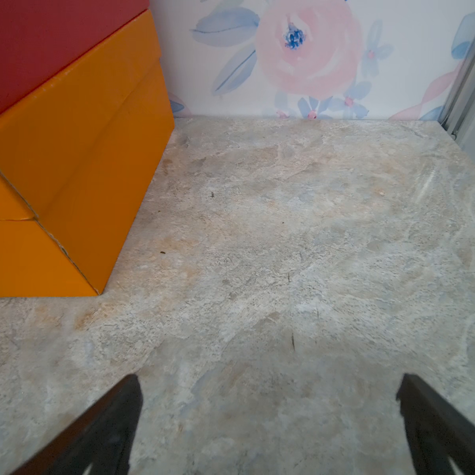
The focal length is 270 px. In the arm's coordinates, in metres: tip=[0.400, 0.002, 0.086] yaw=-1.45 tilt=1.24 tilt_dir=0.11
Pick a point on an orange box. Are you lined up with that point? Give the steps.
Orange box: at (31, 189)
Where the gripper would land if lowered straight down: (275, 435)
Error right in the image: about -0.127 m
Error up in the image: about 0.080 m
Image right, in the arm's axes = (cos(yaw), sin(yaw)) = (cos(-1.45), sin(-1.45)) = (0.121, -0.993)
Image up, in the arm's axes = (-sin(yaw), cos(yaw)) = (0.993, 0.121)
Move = error right * image right + error up * image up = -0.127 * (0.121, -0.993) + 0.080 * (0.993, 0.121) = (0.064, 0.136) m
Goal = tip + move = (0.400, 0.002) + (0.064, 0.136) = (0.464, 0.138) m
Distance to move = sqrt(0.064^2 + 0.136^2) = 0.150 m
Lined up (within 0.02 m)? 0.150 >= 0.02, so no
